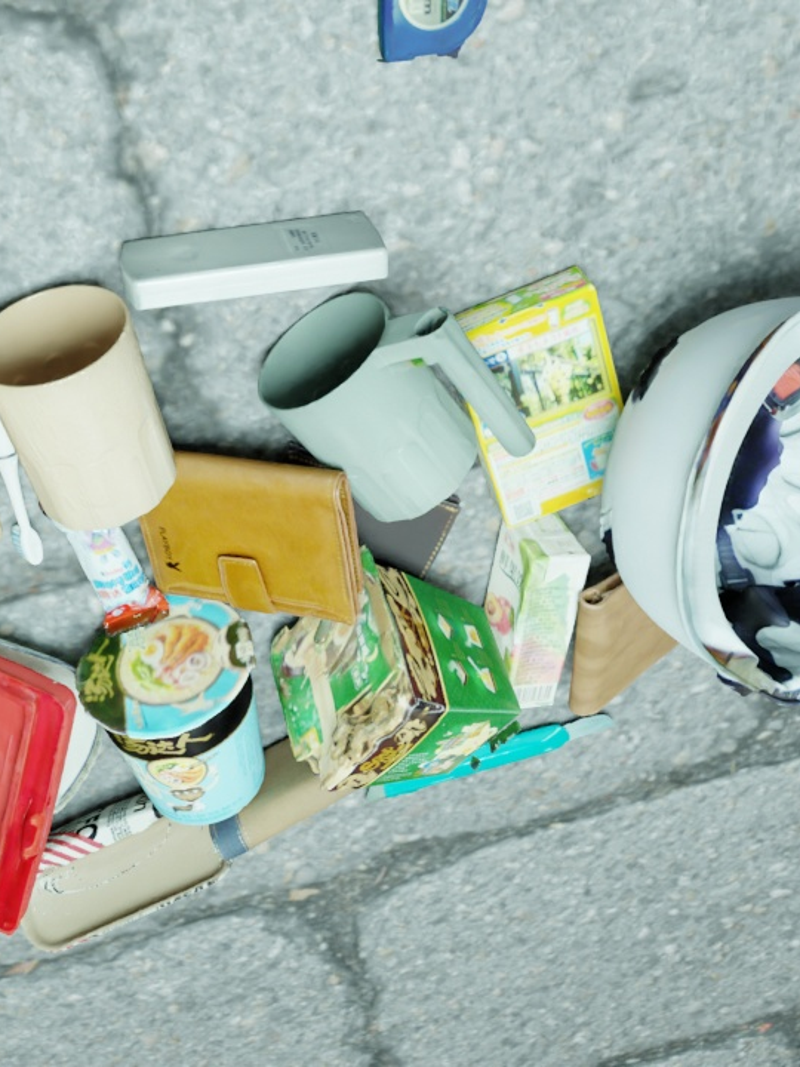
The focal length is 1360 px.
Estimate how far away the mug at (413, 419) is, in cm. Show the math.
Opposite edges: (318, 305), (455, 493)
Physical size across the line of sight ~ 12.6 cm
Apparent size = sqrt((455 - 318)**2 + (493 - 305)**2) = 233 px
Depth = focal length * physical size / apparent size = 1360 * 12.6 / 233 = 73.5 cm
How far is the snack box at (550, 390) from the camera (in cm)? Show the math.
Opposite edges: (517, 287), (568, 507)
Physical size across the line of sight ~ 13.2 cm
Apparent size = sqrt((568 - 517)**2 + (507 - 287)**2) = 226 px
Depth = focal length * physical size / apparent size = 1360 * 13.2 / 226 = 79.4 cm
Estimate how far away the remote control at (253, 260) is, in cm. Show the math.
Opposite edges: (121, 277), (384, 244)
Physical size across the line of sight ~ 13.7 cm
Apparent size = sqrt((384 - 121)**2 + (277 - 244)**2) = 265 px
Depth = focal length * physical size / apparent size = 1360 * 13.7 / 265 = 70.3 cm
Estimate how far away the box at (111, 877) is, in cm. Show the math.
Opposite edges: (21, 925), (212, 840)
Physical size across the line of sight ~ 14.1 cm
Apparent size = sqrt((212 - 21)**2 + (925 - 840)**2) = 209 px
Depth = focal length * physical size / apparent size = 1360 * 14.1 / 209 = 91.8 cm
